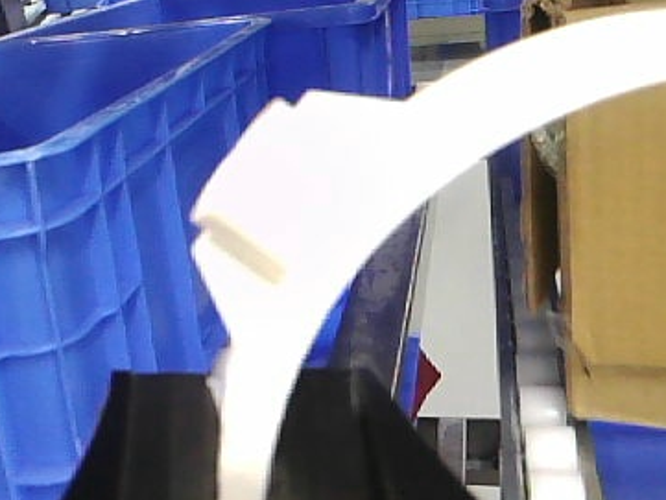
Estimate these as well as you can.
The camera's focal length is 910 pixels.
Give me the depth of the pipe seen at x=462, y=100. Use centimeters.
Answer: 10 centimeters
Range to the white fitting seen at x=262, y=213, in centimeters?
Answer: 10 centimeters
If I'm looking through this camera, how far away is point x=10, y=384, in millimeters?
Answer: 348 millimeters
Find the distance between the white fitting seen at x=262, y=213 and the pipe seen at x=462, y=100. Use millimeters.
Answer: 25 millimeters
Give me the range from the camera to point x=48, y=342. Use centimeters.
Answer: 34 centimeters
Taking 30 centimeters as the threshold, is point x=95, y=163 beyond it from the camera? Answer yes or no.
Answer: yes
